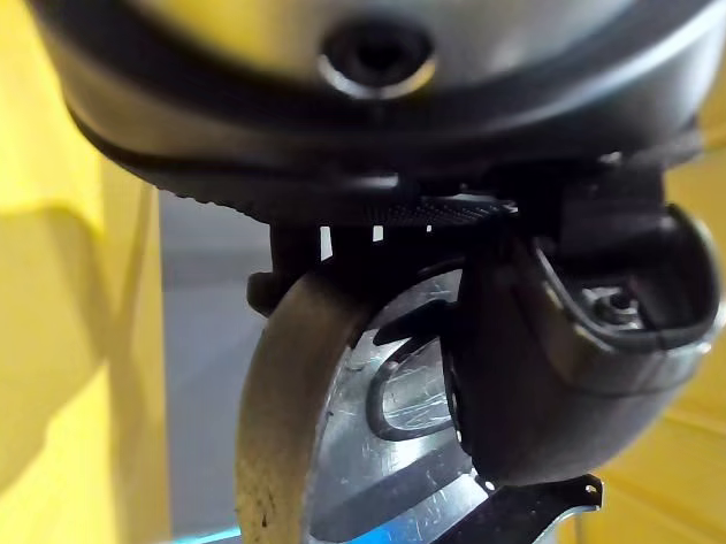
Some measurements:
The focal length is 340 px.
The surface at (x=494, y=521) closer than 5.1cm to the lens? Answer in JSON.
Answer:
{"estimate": false}
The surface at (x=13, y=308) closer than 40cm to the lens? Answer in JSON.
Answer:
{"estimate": true}
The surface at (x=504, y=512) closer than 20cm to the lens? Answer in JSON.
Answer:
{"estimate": true}
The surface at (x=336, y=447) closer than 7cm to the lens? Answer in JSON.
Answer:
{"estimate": false}
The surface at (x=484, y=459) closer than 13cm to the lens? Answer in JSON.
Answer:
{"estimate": true}
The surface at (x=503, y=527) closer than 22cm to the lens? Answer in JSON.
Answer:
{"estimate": true}
